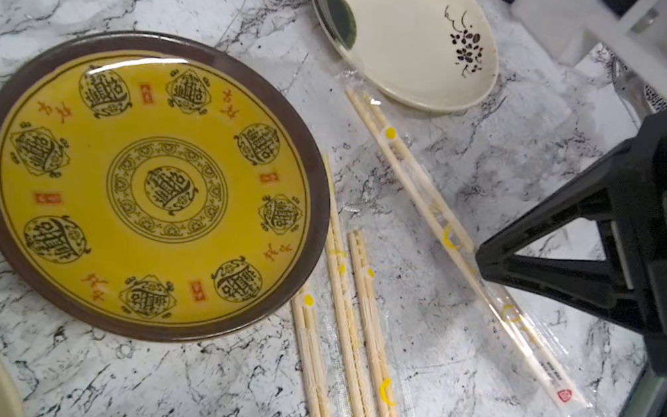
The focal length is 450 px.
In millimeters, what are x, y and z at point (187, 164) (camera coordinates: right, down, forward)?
(-71, -18, 220)

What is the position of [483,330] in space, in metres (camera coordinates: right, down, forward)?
(0.086, 0.066, 0.252)

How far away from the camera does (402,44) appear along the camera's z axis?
332mm

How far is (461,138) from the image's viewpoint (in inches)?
12.58

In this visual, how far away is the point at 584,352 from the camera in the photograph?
277 millimetres

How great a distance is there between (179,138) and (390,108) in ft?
0.458

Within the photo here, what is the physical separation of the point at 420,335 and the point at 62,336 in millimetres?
167

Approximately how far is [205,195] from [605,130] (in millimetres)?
354

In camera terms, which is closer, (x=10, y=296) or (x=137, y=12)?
(x=10, y=296)

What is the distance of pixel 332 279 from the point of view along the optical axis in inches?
8.88

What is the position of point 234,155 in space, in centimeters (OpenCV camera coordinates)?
(-5.1, -2.4, 23.3)

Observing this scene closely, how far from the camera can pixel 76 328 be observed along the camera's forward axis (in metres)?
0.170

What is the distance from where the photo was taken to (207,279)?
7.75 inches

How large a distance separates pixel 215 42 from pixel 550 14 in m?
0.177

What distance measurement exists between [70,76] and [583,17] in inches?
8.07

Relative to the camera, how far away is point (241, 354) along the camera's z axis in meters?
0.190

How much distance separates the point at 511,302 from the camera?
25.1cm

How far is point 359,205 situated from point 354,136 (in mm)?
45

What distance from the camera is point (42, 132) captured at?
19.6cm

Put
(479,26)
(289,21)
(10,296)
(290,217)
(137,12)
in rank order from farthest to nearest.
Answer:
(479,26) > (289,21) > (137,12) > (290,217) > (10,296)

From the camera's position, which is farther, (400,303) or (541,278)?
(400,303)

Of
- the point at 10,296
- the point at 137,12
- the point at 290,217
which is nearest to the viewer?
the point at 10,296

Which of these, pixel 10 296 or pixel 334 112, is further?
pixel 334 112
